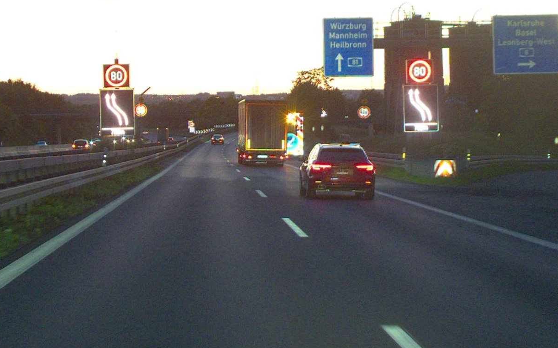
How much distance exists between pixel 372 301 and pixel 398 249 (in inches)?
273

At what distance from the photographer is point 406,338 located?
12142 mm

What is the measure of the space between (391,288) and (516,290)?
1265 millimetres

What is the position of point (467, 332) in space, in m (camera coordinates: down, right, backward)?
(1.25, 1.49, -12.62)

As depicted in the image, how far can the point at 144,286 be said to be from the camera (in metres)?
16.1

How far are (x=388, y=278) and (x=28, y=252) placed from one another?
5759 mm

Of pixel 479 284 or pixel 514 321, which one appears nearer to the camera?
pixel 514 321

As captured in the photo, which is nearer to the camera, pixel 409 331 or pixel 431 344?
pixel 431 344

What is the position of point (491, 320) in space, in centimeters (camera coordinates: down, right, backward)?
(124, 179, -1351)

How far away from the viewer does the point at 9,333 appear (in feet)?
40.4

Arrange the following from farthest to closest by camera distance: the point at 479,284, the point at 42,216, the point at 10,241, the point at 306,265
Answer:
the point at 42,216
the point at 10,241
the point at 306,265
the point at 479,284

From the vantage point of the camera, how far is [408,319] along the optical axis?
43.7ft

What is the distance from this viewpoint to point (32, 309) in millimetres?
14062

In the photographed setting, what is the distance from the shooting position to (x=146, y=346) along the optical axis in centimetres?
1160

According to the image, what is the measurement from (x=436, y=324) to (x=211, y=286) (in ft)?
12.3

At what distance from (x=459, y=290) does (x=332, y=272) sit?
6.94ft

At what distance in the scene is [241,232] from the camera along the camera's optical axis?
2543cm

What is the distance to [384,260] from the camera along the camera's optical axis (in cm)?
1965

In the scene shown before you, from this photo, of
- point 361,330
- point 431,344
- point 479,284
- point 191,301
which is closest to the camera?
point 431,344

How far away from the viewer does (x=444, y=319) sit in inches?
538

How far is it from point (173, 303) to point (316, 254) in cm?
635

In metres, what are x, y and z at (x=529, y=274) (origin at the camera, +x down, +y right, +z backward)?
(1.15, 2.87, -18.31)

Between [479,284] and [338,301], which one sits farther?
[479,284]
